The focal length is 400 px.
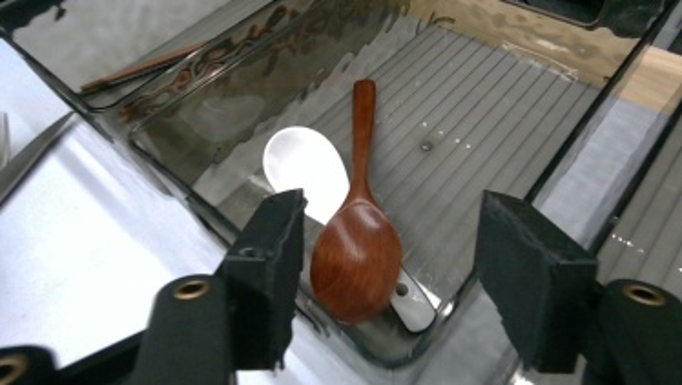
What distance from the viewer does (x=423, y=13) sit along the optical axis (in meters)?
0.312

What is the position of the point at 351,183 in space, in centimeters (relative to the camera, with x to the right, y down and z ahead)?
(0.6, -0.5, 22.3)

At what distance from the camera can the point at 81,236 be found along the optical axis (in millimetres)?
244

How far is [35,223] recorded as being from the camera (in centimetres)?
25.4

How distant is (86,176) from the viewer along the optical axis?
0.891ft

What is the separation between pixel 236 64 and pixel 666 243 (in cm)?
24.6

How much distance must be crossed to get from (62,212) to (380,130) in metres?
0.211

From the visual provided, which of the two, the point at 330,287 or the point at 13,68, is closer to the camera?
the point at 330,287

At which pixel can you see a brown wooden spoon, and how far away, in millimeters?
(358, 252), 177 millimeters

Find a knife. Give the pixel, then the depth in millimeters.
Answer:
[15,177], 272 millimeters

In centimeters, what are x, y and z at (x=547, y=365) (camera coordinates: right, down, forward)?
(3.9, 3.3, 7.3)

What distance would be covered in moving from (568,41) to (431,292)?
20.3 cm

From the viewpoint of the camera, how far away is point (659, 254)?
19.4cm

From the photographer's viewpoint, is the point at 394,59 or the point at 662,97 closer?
the point at 662,97

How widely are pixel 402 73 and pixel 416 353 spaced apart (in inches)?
8.89

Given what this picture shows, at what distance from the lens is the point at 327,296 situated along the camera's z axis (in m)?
0.169

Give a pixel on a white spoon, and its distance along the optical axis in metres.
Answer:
(307,166), 0.230 metres

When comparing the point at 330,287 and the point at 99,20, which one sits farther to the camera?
the point at 99,20

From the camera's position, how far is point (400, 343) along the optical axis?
0.606 ft

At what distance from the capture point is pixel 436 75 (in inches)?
11.31
